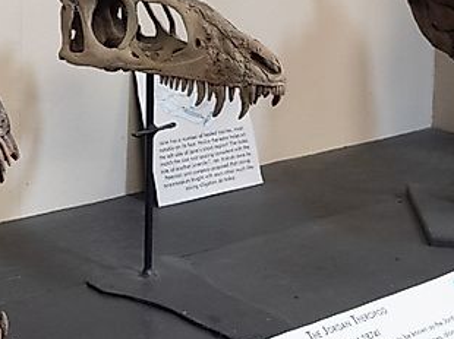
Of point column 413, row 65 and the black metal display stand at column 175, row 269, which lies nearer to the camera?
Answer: the black metal display stand at column 175, row 269
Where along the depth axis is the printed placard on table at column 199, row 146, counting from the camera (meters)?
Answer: 3.34 m
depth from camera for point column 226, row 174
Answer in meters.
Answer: 3.36 m
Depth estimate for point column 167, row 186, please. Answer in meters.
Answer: 3.28 m
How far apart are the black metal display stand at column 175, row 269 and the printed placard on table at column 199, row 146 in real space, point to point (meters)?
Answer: 0.44 m
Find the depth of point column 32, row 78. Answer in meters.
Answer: 3.17 m
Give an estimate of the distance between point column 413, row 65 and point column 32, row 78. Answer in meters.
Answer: 1.09 m
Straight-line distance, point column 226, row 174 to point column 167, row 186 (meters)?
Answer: 0.14 m
